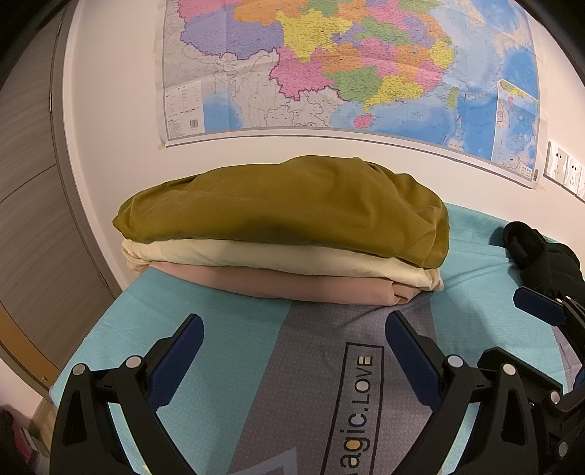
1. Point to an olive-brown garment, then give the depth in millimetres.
column 285, row 208, 221 millimeters
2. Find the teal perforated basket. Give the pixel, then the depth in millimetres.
There isn't a teal perforated basket in this view.
